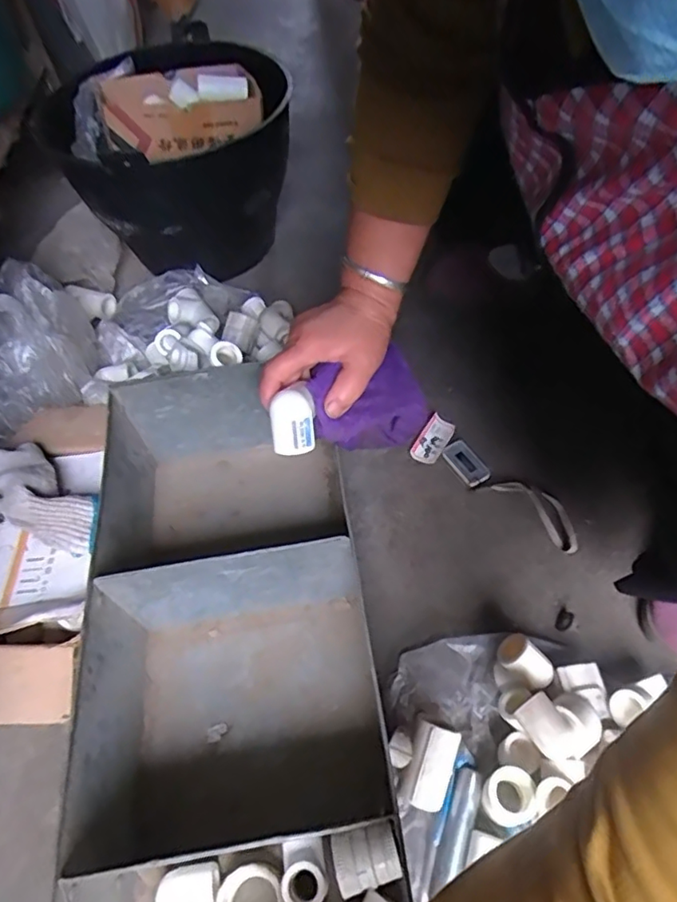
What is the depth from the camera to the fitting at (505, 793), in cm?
41.2
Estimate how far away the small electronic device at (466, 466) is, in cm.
59.6
